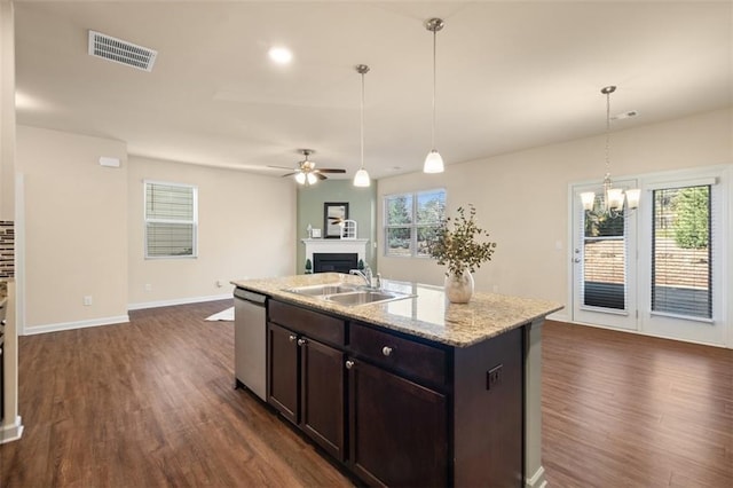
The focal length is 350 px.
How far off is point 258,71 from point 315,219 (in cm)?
510

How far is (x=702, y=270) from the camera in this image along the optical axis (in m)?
4.04

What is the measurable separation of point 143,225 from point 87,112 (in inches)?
104

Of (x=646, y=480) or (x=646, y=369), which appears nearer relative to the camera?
(x=646, y=480)

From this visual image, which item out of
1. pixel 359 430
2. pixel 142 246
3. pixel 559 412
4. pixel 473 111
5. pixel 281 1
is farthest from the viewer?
pixel 142 246

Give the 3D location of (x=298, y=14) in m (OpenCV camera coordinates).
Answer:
(-0.44, -1.47, 2.21)

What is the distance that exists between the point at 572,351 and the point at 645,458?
6.52 ft

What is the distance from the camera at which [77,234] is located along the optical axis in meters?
4.73

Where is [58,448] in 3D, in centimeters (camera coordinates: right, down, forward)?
(-189, 126, 212)

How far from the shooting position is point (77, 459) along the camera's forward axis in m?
2.01

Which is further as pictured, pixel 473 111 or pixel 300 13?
pixel 473 111

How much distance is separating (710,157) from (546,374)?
3.25m

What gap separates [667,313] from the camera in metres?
4.28

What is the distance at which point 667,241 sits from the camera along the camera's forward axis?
14.0 feet

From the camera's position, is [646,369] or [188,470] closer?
[188,470]

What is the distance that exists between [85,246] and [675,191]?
7727 millimetres

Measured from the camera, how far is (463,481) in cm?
139

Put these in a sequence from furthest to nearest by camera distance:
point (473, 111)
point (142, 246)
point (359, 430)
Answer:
1. point (142, 246)
2. point (473, 111)
3. point (359, 430)

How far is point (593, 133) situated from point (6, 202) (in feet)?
19.8

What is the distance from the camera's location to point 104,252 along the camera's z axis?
495cm

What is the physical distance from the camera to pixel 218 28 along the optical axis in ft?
7.73

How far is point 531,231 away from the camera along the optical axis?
18.1ft

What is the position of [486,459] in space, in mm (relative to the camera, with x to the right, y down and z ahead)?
(523, 944, 1509)
